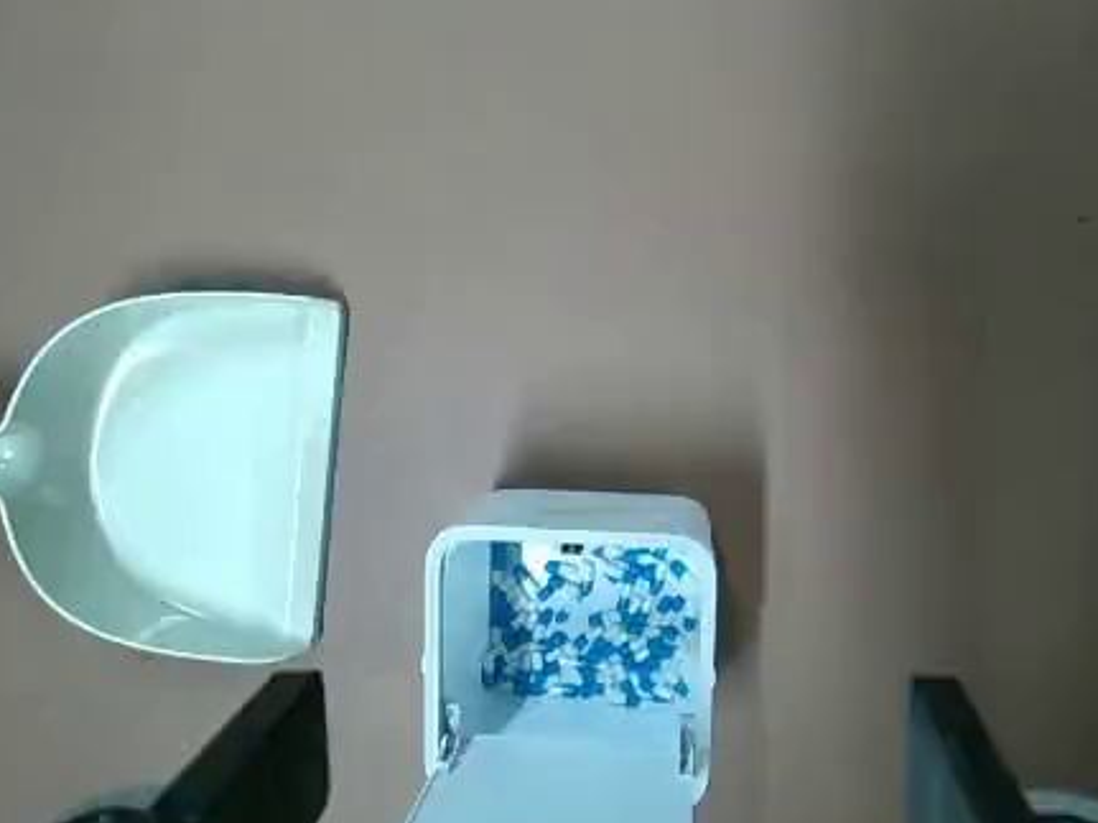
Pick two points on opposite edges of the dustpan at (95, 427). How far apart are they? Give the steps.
Physical span ≈ 18.9 cm
Edge pixels: (78, 622), (107, 307)
Span in the image = sqrt((107 - 78)^2 + (622 - 307)^2) = 316 px
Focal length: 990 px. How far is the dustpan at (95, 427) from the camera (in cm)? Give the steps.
Distance = focal length * physical span / span in the image = 990 * 18.9 / 316 = 59.2 cm
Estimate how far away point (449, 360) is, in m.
0.615
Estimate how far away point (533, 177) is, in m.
0.603
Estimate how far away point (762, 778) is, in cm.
63.2
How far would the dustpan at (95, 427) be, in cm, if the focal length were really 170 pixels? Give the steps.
Distance = focal length * physical span / span in the image = 170 * 18.9 / 316 = 10.2 cm
